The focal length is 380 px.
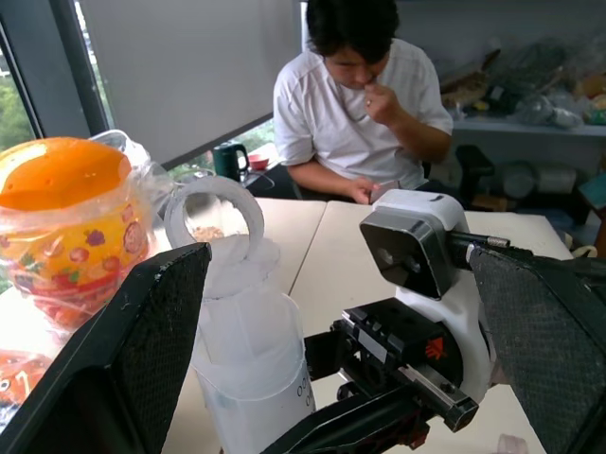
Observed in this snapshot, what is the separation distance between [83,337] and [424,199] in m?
0.146

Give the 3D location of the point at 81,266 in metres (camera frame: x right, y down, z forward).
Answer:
(-0.221, 0.038, 0.371)

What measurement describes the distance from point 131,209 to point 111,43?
2.428 ft

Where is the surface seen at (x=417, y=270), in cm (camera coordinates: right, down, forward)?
(5.1, 1.9, 16.8)

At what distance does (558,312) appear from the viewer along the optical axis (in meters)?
0.067

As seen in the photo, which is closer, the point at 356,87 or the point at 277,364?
the point at 277,364

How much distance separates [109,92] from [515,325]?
109.6 centimetres

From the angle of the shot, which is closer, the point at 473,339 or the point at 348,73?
the point at 473,339

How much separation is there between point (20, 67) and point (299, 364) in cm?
114.1

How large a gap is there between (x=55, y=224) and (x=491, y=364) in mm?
368

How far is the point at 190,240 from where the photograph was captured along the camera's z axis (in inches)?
5.79

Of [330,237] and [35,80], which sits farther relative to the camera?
[35,80]

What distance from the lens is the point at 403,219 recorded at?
167 mm

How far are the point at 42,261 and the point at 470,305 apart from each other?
374mm

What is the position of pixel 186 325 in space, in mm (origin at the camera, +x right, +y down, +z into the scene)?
(-26, 22, 84)

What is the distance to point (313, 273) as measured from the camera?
51.8 centimetres

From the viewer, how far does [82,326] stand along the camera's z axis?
0.212 feet

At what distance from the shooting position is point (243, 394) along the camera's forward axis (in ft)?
0.445

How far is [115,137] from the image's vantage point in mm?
475

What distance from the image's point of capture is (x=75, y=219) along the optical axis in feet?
1.160

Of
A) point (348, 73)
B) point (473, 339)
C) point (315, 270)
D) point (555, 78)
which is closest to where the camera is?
point (473, 339)

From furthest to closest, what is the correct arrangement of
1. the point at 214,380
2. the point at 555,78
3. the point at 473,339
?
the point at 555,78, the point at 473,339, the point at 214,380

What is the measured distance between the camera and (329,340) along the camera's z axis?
0.598 ft
